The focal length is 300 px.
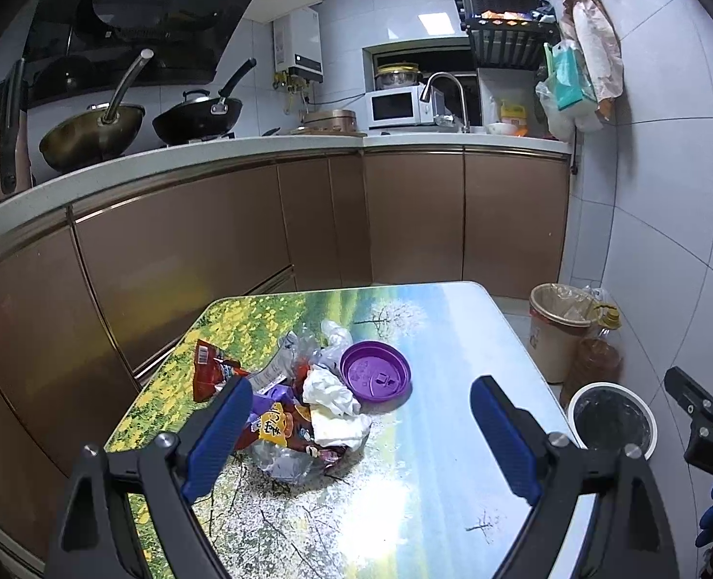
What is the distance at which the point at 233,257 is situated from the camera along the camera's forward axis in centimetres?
66.5

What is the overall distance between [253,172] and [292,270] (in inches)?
12.88

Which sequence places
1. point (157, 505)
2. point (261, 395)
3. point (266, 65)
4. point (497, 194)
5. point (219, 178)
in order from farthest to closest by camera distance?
1. point (266, 65)
2. point (497, 194)
3. point (219, 178)
4. point (261, 395)
5. point (157, 505)

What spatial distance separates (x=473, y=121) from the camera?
144.6 cm

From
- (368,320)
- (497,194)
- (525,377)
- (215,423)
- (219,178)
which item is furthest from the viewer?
(497,194)

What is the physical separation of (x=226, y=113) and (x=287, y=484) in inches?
37.46

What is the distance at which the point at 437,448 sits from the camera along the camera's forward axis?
0.261 m

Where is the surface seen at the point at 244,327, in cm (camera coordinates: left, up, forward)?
(20.3, -6.8, 50.9)

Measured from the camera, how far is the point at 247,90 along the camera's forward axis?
47.66 inches

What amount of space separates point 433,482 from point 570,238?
112.5cm

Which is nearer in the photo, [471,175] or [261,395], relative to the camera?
[261,395]

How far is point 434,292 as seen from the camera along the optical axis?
55.8 centimetres

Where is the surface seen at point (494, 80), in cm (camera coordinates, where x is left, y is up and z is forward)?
(-76.9, 118.5, 123.7)

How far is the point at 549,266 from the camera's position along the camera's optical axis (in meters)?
1.088

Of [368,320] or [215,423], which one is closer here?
[215,423]

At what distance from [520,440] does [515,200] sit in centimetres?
121.7

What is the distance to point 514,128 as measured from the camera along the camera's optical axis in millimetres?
1101

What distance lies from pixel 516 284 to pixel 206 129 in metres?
1.349

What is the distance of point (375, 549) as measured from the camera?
172mm

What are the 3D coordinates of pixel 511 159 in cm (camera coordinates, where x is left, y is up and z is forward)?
(-60.8, 51.8, 98.2)

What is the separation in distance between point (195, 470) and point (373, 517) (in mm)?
211

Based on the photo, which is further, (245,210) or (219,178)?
(245,210)

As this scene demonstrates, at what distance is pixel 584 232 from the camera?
82.8 centimetres
